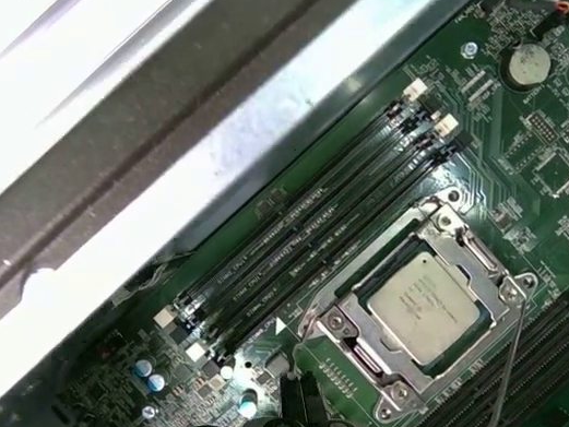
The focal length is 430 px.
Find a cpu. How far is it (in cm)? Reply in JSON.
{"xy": [431, 305], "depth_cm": 19.9}
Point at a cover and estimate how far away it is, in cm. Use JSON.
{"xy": [452, 237], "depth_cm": 20.0}
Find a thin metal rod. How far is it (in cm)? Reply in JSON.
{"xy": [508, 375], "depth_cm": 19.9}
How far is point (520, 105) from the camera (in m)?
0.21
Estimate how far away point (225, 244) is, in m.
0.20
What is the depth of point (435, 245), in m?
0.20
